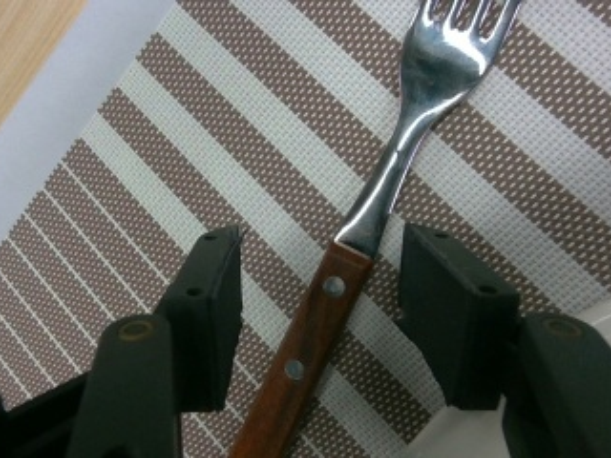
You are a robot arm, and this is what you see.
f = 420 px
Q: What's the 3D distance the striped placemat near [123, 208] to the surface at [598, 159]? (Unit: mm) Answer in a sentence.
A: The 3D distance between the striped placemat near [123, 208] and the surface at [598, 159] comes to 141 millimetres.
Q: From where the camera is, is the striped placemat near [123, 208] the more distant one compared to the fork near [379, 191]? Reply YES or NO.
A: YES
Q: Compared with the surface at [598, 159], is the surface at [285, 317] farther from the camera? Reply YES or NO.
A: YES
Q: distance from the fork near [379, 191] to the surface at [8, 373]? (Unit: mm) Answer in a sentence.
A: The distance from the fork near [379, 191] to the surface at [8, 373] is 156 millimetres.
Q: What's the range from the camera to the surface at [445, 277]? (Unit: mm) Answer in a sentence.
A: The distance between the lens and the surface at [445, 277] is 76 millimetres.
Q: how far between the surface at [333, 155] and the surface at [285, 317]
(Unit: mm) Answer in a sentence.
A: A string stretched from the surface at [333, 155] to the surface at [285, 317] would measure 51 millimetres.
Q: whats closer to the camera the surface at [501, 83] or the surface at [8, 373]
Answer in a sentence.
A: In the depth comparison of the surface at [501, 83] and the surface at [8, 373], the closer one is the surface at [501, 83].
